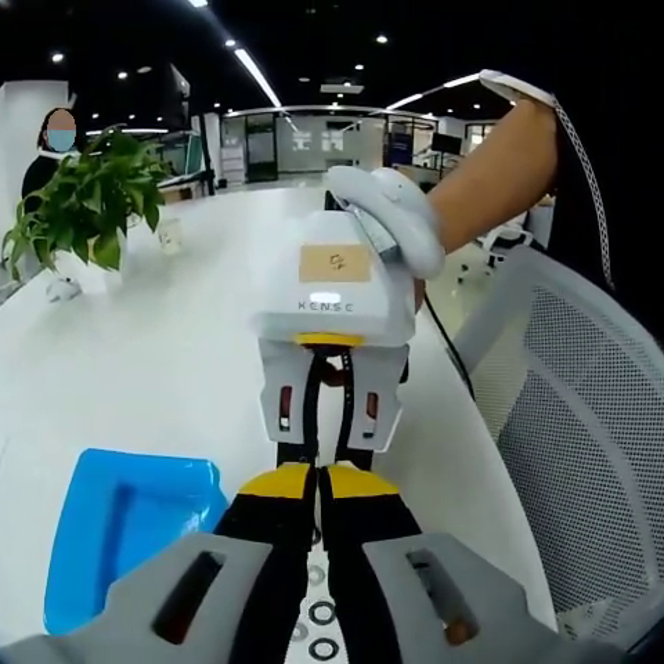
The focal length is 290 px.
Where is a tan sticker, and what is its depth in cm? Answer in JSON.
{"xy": [342, 263], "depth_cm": 10.0}
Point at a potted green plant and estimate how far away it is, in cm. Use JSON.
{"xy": [78, 215], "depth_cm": 35.4}
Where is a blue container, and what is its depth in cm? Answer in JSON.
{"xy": [130, 504], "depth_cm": 17.6}
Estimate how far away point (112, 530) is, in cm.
15.1
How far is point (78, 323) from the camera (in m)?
0.411
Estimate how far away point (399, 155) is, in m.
5.015
